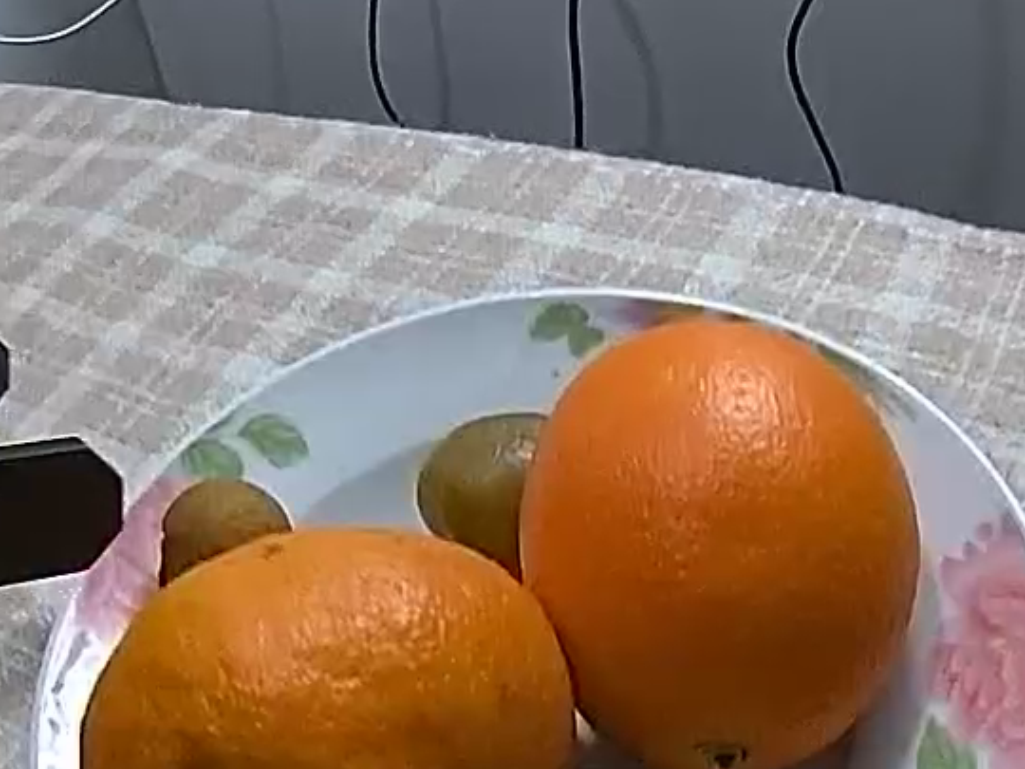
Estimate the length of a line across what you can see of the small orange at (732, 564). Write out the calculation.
True span ≈ 7.2 cm
Edge pixels: (632, 336), (815, 753)
Span in the image = √((815 − 632)² + (753 − 336)²) = 455 px
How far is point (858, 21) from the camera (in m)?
0.47
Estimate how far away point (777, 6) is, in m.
0.48
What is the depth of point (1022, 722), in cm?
17.8
